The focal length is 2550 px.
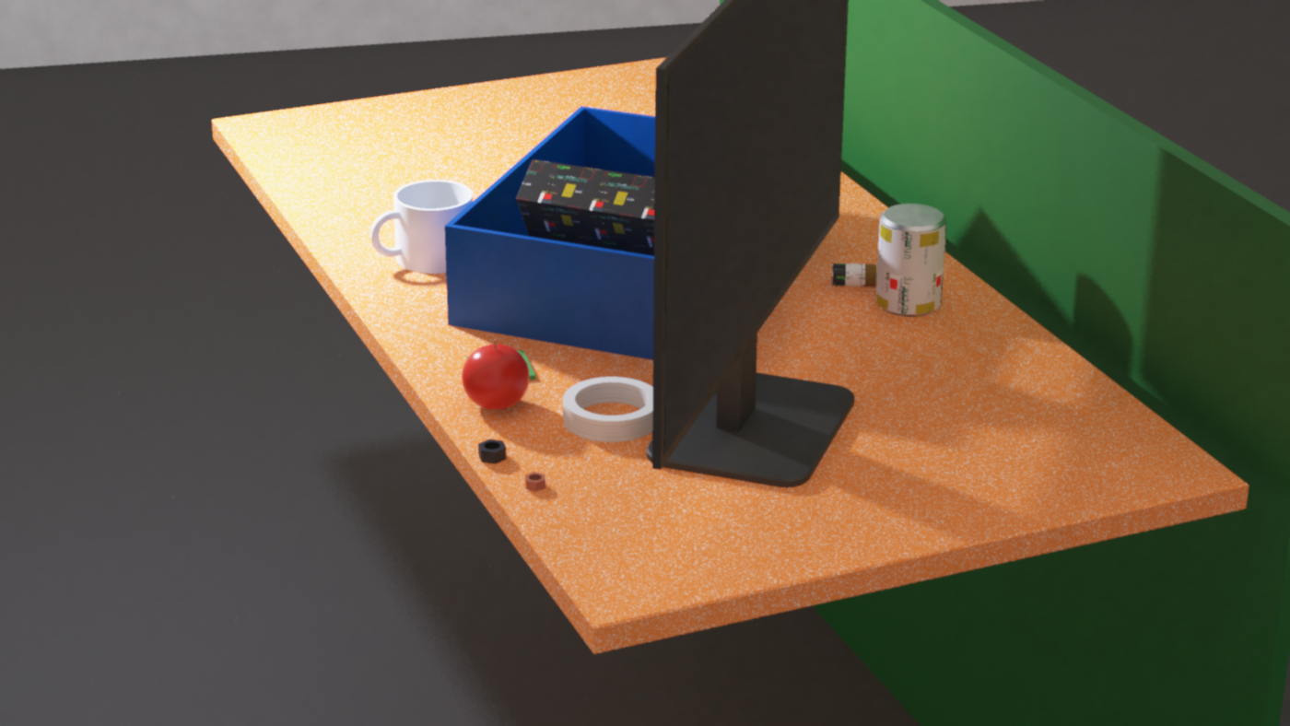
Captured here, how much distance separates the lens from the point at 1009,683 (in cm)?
317.6

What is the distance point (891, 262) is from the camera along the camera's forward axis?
284.2cm

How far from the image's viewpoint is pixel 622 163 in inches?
123.12

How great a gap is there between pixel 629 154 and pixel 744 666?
82.7cm

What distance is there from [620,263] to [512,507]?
369 millimetres

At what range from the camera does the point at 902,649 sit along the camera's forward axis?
3448mm

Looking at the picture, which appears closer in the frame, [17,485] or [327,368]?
[17,485]

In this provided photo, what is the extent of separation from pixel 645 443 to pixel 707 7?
3.583 meters

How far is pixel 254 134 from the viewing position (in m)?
3.361

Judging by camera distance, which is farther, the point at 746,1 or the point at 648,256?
the point at 648,256

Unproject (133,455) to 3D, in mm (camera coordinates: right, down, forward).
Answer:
(-824, 149, 4108)

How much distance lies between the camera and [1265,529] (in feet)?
8.526

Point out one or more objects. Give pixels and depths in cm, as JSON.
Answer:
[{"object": "monitor", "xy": [744, 234], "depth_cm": 245.6}, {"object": "nut", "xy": [492, 451], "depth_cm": 254.4}]

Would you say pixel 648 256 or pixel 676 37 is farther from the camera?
pixel 676 37

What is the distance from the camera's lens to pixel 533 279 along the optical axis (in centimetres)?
277.4

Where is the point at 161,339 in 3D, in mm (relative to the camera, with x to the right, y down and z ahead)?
(-852, -41, 4494)

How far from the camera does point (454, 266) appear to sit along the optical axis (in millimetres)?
2803

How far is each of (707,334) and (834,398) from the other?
31.6cm
